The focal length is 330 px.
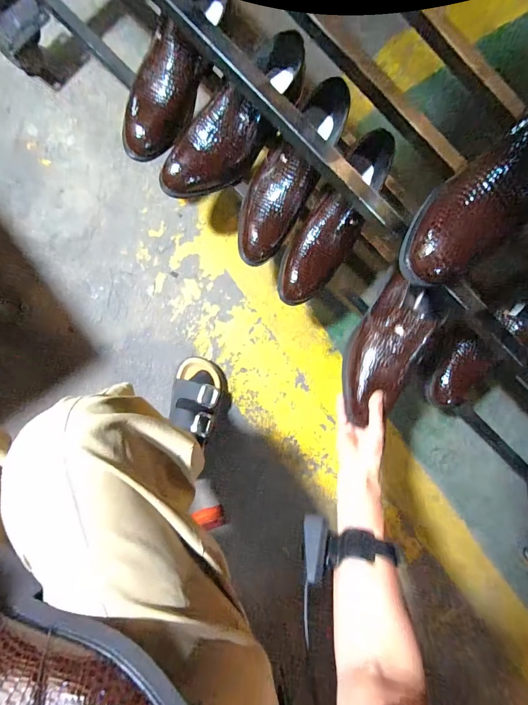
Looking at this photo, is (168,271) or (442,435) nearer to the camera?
(168,271)

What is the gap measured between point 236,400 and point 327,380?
20.4 cm

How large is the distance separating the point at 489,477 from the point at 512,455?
124 millimetres

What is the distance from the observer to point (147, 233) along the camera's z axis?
677mm

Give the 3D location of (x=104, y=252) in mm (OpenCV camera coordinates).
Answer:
(-318, -200, 663)

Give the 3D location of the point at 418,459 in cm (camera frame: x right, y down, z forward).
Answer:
(36.1, 24.9, 77.2)

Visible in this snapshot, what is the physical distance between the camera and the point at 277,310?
713 millimetres

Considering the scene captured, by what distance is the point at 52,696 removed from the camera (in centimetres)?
19.5

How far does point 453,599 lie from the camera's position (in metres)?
0.764

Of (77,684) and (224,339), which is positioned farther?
(224,339)

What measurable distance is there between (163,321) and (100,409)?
42.2 cm

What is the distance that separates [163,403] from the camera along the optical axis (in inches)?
26.76

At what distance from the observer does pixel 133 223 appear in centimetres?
67.0

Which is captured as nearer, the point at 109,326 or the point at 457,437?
the point at 109,326

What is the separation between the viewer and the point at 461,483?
0.779 m

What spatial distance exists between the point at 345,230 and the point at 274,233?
112 mm

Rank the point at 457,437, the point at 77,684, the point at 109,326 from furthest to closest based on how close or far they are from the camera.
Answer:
the point at 457,437 → the point at 109,326 → the point at 77,684

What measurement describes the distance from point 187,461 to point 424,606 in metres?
0.751

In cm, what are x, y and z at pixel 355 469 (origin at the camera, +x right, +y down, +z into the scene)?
(12.4, 15.8, 44.7)

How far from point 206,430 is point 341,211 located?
17.34 inches

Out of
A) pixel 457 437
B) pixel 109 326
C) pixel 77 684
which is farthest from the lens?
pixel 457 437

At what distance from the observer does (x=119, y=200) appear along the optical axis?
26.39 inches

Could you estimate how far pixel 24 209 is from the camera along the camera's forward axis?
64.2 centimetres
